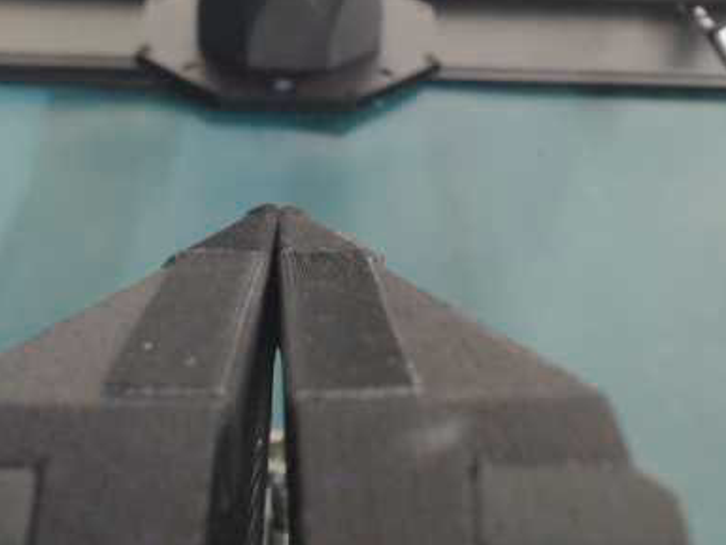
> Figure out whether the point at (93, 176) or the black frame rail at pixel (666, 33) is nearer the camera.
the point at (93, 176)
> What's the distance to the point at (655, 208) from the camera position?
63.6 cm
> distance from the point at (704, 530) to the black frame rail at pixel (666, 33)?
46.7 cm
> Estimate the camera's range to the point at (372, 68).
73.3 cm
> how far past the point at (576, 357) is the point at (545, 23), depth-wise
30.5 cm
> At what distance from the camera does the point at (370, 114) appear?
71.2 cm
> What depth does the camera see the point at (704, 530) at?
45.2 cm
